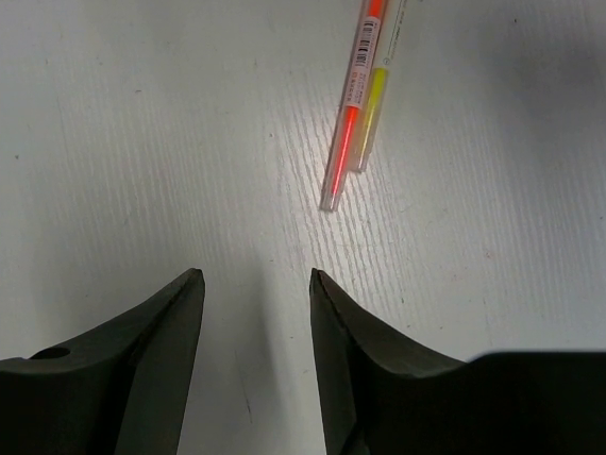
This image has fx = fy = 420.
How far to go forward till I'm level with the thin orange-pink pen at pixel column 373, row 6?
15.0cm
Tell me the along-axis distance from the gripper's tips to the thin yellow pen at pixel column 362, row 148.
8.8cm
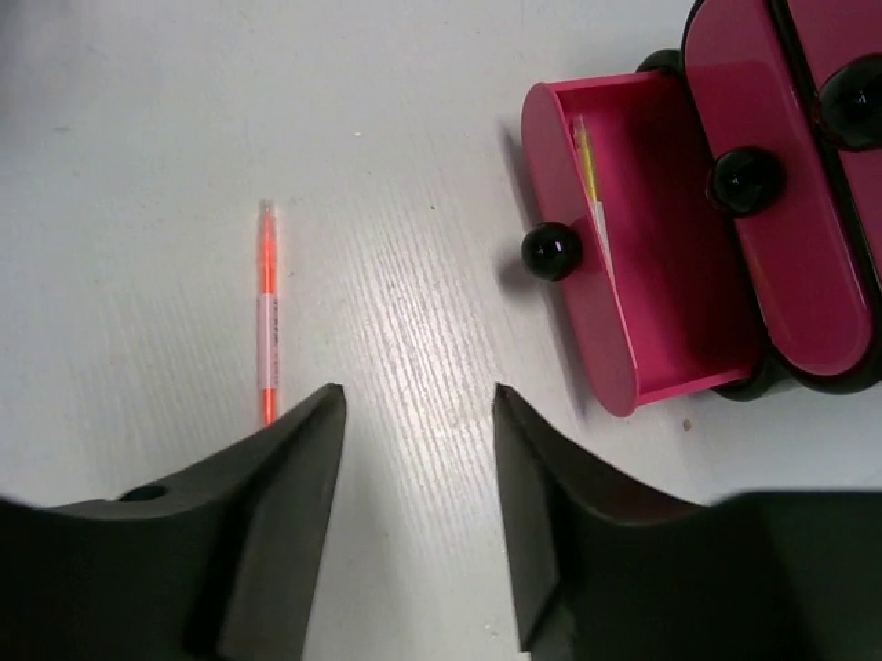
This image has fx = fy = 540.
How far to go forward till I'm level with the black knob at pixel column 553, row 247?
12.3cm
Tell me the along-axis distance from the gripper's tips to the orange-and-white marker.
10.8cm
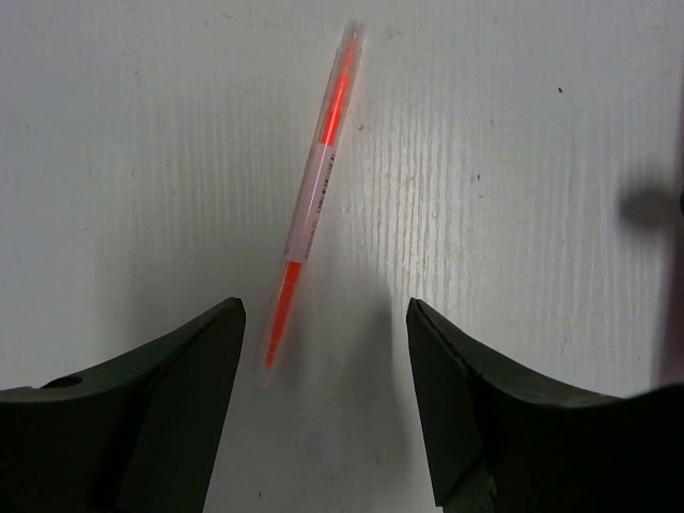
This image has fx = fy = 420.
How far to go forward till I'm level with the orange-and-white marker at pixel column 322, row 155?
6.3cm
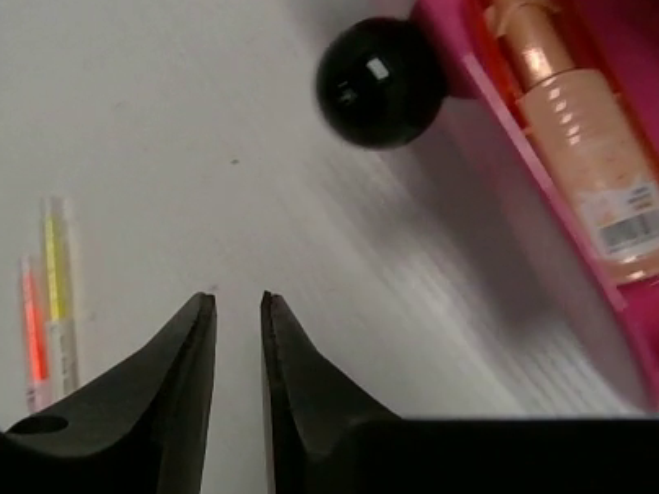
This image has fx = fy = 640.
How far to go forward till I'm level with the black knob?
3.5cm
